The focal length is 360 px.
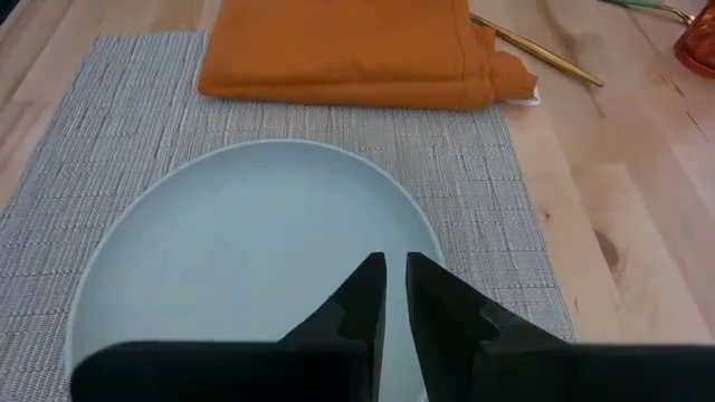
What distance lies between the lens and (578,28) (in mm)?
357

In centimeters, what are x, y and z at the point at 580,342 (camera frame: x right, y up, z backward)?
(12.8, -8.0, -20.7)

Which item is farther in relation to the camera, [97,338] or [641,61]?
[641,61]

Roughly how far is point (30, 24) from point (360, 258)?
396 mm

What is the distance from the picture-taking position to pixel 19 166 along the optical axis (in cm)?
26.2

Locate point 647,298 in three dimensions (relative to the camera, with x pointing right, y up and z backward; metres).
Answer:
(0.178, -0.059, -0.220)

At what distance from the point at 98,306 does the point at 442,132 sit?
0.829 ft

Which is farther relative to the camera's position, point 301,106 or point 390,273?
point 301,106

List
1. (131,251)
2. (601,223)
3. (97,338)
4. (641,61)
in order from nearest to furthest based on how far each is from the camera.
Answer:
(97,338), (131,251), (601,223), (641,61)

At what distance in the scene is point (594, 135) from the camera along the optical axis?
0.940 feet

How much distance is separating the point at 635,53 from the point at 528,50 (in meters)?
0.104

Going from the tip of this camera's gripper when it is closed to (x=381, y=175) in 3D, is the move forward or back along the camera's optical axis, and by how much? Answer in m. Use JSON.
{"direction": "forward", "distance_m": 0.122}

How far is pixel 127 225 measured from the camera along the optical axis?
0.697 ft

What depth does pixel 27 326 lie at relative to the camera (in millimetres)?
206

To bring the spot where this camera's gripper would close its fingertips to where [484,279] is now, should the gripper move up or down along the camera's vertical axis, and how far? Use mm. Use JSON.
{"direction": "down", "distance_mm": 29}

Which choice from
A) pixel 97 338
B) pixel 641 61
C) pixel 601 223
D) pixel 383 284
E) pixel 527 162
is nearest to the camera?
pixel 383 284

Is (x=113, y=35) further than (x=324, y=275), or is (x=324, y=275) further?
(x=113, y=35)

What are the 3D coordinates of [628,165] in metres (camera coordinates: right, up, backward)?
(0.204, 0.028, -0.272)

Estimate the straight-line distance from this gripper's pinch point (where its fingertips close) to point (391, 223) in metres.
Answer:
0.122

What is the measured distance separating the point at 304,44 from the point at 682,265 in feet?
1.019

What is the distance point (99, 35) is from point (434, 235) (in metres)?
0.363

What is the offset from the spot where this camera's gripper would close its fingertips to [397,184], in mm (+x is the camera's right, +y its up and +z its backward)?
(14, 30, -117)

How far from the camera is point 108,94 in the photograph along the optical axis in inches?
11.82

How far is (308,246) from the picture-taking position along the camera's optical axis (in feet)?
0.754

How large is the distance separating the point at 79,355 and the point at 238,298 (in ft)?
0.264

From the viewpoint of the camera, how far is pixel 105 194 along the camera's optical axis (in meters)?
0.251

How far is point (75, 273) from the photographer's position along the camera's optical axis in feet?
0.731
